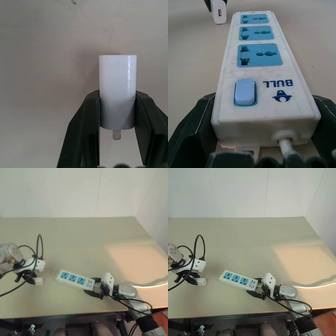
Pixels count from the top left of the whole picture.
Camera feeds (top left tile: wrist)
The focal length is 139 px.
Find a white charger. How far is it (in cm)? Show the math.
Pixel: (117, 92)
Endpoints: (99, 97), (135, 97)
Span in the image = 135 - 99 = 36 px
Real span ≈ 2.2 cm
Depth = focal length × real span / span in the image = 139 × 2.2 / 36 = 8.5 cm
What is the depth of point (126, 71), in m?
0.084
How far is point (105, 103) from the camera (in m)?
0.086
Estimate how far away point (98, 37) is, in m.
0.104
